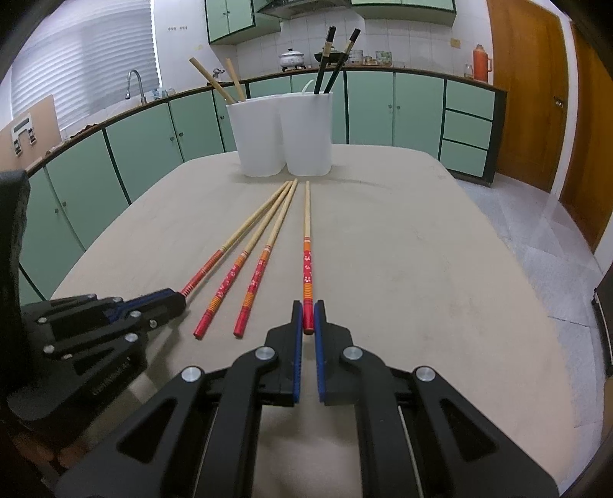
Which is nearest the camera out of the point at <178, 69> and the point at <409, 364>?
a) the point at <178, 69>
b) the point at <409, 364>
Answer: b
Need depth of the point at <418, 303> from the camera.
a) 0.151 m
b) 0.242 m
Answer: a
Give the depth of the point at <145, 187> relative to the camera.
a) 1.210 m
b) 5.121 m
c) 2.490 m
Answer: a
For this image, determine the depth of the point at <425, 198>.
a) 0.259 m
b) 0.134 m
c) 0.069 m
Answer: a
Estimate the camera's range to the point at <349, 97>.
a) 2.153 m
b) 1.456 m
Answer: b
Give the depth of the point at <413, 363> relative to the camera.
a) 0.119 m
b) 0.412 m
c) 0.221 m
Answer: a
